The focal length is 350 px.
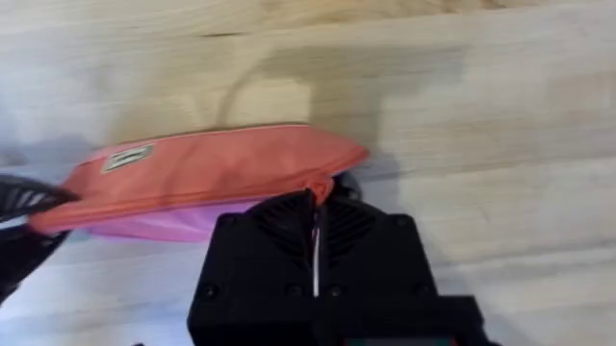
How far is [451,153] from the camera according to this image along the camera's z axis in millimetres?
313

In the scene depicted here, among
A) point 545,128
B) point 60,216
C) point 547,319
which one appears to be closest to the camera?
point 60,216

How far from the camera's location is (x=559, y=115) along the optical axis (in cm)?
31.1

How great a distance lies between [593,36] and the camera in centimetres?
30.0

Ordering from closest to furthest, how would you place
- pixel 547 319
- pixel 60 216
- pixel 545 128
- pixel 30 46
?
pixel 60 216
pixel 30 46
pixel 545 128
pixel 547 319

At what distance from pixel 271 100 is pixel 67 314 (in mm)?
272

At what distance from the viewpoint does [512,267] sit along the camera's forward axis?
337 millimetres

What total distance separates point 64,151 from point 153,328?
179 mm

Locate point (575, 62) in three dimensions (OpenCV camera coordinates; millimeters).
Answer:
(226, -91, 303)

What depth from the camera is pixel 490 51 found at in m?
0.299

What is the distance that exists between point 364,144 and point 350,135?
1.4 cm

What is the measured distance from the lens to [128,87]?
292mm

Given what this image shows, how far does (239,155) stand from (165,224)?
89mm

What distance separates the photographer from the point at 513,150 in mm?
315

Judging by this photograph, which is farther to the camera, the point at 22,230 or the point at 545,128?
the point at 545,128

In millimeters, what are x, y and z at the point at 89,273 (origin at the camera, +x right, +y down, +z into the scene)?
(-200, 95, 317)

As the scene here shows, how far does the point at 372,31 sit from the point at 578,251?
0.286 metres

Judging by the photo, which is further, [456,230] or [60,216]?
[456,230]

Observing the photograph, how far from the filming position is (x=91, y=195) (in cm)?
22.8

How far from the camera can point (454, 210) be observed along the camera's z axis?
1.060ft

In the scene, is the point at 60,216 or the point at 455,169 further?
the point at 455,169

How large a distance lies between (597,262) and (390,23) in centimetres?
30.3

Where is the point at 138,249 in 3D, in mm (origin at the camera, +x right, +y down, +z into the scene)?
(-156, 73, 316)
